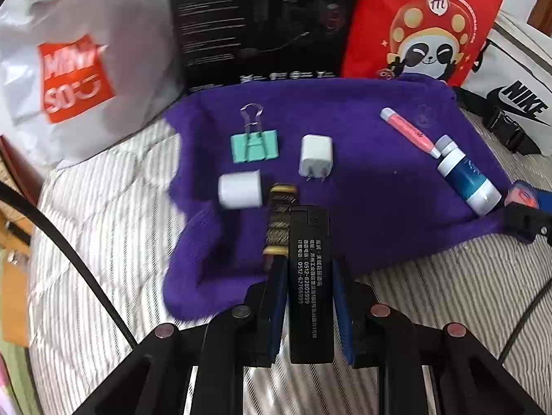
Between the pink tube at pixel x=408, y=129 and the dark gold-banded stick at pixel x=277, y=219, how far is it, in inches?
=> 7.4
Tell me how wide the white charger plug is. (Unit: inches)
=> 1.1
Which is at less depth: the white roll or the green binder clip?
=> white roll
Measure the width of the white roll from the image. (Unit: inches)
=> 1.3
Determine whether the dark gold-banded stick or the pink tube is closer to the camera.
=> dark gold-banded stick
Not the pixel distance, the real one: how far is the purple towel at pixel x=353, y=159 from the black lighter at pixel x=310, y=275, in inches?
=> 6.4
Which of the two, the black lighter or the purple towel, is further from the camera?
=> purple towel
